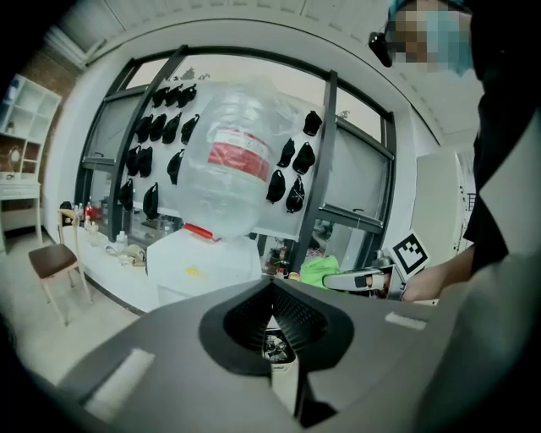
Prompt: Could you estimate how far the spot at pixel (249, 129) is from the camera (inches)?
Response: approximately 10.9 in

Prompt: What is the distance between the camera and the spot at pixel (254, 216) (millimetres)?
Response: approximately 353 mm

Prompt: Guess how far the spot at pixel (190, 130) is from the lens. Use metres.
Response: approximately 0.755 m

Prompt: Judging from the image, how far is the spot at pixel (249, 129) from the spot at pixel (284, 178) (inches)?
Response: approximately 26.5 in

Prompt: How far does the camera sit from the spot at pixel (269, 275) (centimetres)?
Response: approximately 103.5 cm

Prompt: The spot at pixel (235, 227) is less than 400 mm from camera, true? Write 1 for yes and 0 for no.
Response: 1

